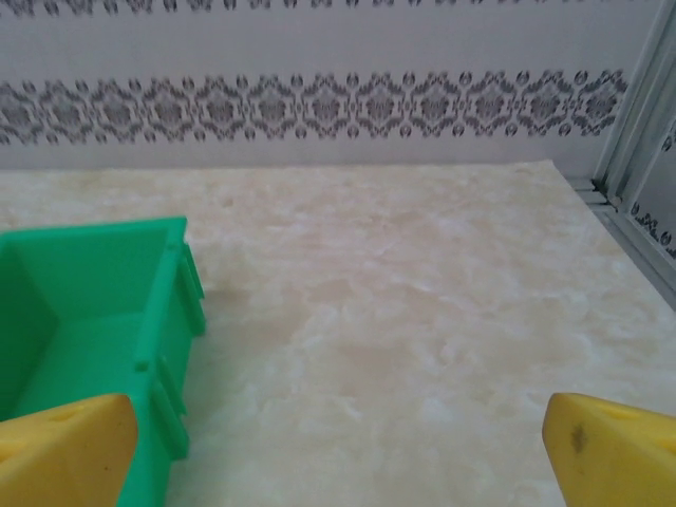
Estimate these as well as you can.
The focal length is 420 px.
hey which is further back, the surface at x=239, y=221 or the surface at x=425, y=277 Answer: The surface at x=239, y=221 is further away.
hey which is further back, the surface at x=282, y=284 or the surface at x=127, y=489 Answer: The surface at x=282, y=284 is further away.
Determine the distance from the surface at x=239, y=221 to the surface at x=618, y=137. Answer: roughly 42.9 cm
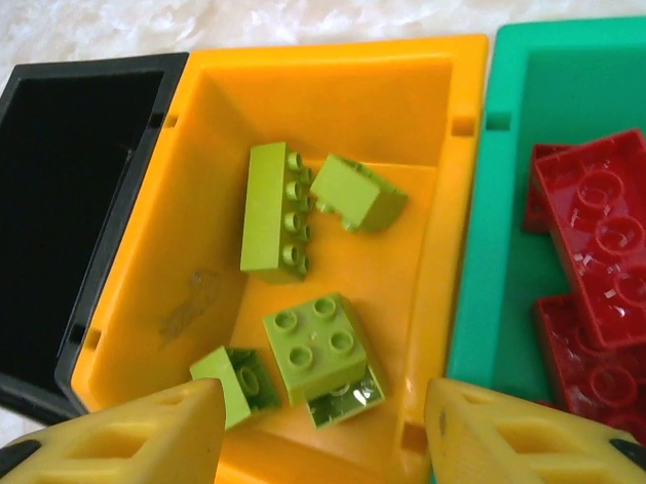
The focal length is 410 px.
hey which is further back, the surface at x=401, y=223 or the surface at x=205, y=436 Answer: The surface at x=401, y=223 is further away.
hey which is further back, the surface at x=188, y=465 or the surface at x=31, y=328 Answer: The surface at x=31, y=328 is further away.
Determine the distance from the surface at x=188, y=465 to the surface at x=417, y=108. Answer: roughly 13.8 cm
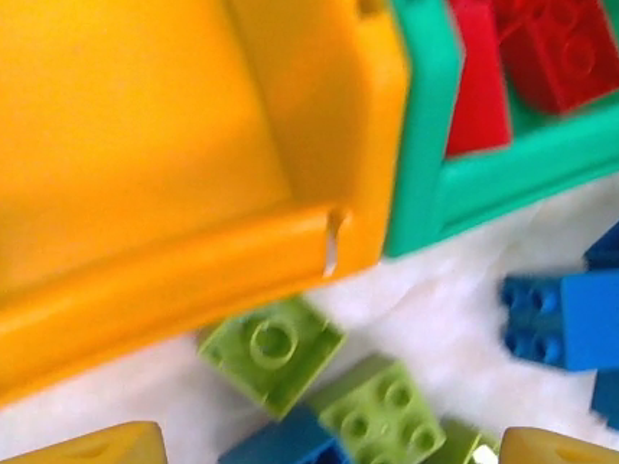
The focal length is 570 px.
hey which is further back, the surface at x=365, y=371 or the surface at x=321, y=79 Answer: The surface at x=365, y=371 is further away.
Determine the distance from the surface at x=224, y=332 to the surface at x=321, y=79. Answer: roughly 7.5 cm
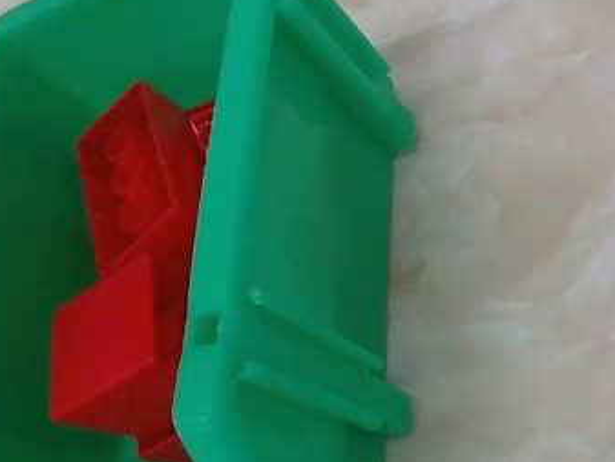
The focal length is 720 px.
hey which is further back, the surface at x=506, y=64 or the surface at x=533, y=221 Answer: The surface at x=506, y=64 is further away.
Determine the distance from the surface at x=400, y=355 to the surface at x=506, y=64. Answer: roughly 9.6 cm
